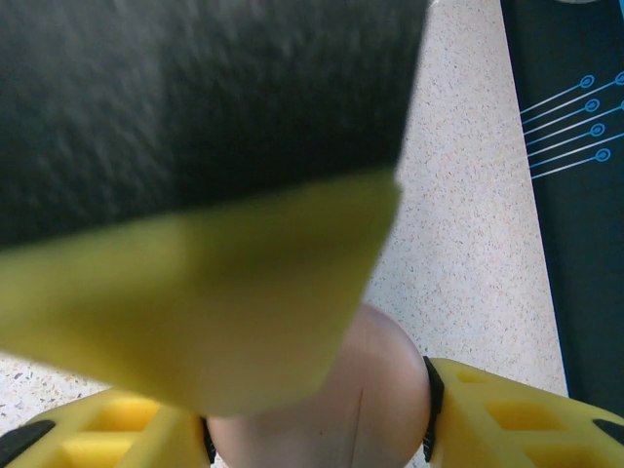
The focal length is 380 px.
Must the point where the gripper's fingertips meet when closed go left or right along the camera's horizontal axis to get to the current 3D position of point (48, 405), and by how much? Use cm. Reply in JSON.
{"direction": "left", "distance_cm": 16.3}

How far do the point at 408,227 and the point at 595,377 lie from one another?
0.35 meters

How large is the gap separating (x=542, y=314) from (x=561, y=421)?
531 mm

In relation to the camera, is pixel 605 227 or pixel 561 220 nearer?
pixel 605 227

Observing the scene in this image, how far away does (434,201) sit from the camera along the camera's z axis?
0.45 meters

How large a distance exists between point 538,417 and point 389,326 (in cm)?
3.1

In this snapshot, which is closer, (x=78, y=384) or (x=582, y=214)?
(x=78, y=384)

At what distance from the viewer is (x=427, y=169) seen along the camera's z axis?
0.45 m

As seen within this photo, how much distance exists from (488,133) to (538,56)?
185 mm

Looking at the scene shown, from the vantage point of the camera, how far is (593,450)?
0.180 feet

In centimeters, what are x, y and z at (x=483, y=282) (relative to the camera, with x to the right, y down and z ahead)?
(20.6, 5.4, 46.2)

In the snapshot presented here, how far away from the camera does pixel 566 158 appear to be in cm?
55.0

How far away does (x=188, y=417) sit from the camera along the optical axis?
0.228 ft

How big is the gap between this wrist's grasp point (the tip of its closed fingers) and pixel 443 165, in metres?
0.42

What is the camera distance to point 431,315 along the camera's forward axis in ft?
1.34

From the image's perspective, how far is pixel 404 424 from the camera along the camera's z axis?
0.248 ft

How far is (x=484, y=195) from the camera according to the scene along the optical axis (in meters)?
0.50

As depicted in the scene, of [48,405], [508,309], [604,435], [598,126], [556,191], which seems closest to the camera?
[604,435]

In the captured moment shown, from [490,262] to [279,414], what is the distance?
1.522ft

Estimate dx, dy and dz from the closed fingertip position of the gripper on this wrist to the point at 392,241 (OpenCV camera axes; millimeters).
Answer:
(81, -31, 307)

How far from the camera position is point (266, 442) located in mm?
74

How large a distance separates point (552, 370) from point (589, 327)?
0.08 m

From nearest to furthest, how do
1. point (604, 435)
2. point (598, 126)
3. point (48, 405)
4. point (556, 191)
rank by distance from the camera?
point (604, 435), point (48, 405), point (598, 126), point (556, 191)

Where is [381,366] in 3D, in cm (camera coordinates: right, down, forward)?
(1.3, 2.5, 7.4)

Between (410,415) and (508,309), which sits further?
(508,309)

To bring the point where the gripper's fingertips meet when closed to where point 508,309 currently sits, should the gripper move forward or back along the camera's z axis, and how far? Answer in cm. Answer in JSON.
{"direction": "forward", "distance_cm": 38.4}

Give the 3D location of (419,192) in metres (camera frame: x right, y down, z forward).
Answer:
(0.122, -0.052, 0.437)
